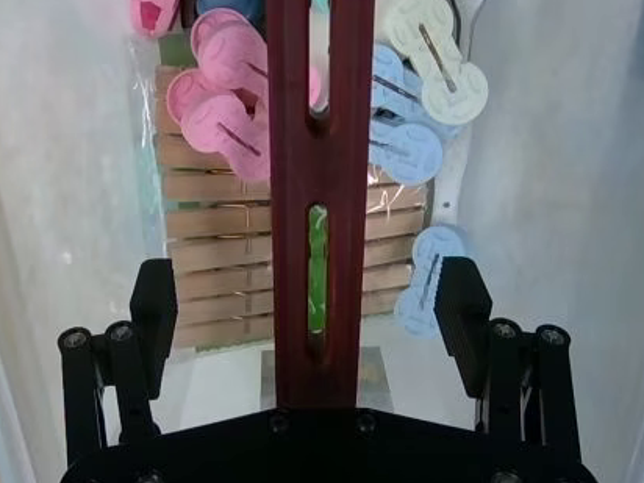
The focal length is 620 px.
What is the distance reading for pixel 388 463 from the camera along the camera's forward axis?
118 mm

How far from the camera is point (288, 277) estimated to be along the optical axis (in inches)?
5.33

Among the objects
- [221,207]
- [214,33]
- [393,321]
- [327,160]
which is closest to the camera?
[327,160]

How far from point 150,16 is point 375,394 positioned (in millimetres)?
190

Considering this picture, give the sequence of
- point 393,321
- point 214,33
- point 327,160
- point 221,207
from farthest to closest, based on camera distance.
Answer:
point 393,321 → point 221,207 → point 214,33 → point 327,160

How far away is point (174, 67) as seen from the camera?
0.24 m

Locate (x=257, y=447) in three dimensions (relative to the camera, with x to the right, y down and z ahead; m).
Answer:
(-0.013, 0.040, 0.120)

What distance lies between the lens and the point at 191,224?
0.26 metres

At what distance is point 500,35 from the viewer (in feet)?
0.84

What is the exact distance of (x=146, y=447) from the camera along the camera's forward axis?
0.12 meters

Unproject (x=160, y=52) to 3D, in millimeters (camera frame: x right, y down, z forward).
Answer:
(-66, -77, 242)

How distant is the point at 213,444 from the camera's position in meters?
0.12

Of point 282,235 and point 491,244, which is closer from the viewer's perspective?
point 282,235

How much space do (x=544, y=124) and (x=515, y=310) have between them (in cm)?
9.4

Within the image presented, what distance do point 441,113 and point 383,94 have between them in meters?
0.02

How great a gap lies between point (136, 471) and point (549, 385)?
0.09 meters

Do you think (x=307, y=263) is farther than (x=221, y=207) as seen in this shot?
No

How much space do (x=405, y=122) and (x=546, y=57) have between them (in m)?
0.07

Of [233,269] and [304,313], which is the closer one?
[304,313]

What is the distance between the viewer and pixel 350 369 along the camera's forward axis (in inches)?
5.75

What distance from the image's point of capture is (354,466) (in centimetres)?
11.7

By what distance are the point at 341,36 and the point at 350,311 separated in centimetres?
6.0

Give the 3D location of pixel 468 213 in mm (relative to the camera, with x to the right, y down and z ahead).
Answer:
(67, -13, 292)
